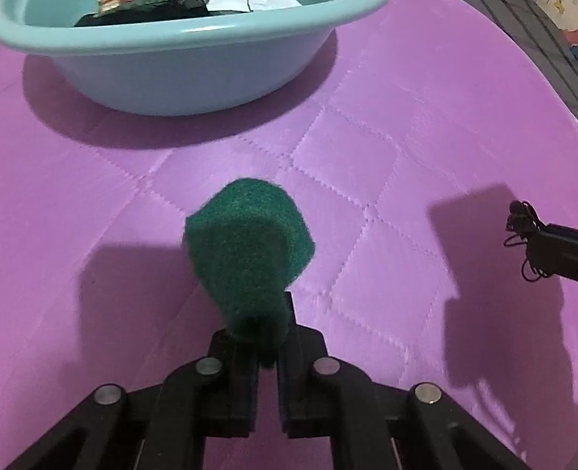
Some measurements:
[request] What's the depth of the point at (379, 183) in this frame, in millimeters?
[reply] approximately 198 mm
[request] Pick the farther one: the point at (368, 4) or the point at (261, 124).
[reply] the point at (261, 124)
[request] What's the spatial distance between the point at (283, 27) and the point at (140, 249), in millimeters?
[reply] approximately 128 mm
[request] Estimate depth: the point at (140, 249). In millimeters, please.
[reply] approximately 159 mm
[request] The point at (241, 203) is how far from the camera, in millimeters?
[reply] approximately 111 mm
